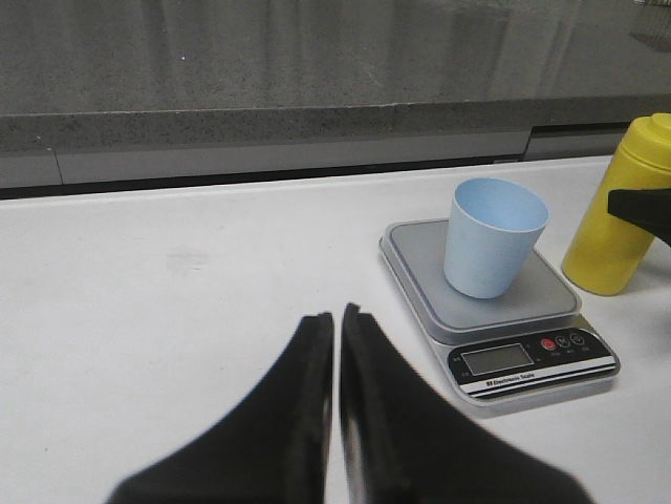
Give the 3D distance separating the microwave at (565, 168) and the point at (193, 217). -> I can't spot any microwave.
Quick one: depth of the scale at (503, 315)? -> That's 16.8 inches.
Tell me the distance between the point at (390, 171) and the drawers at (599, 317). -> I can't see the drawers here.
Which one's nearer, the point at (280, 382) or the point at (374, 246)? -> The point at (280, 382), it seems.
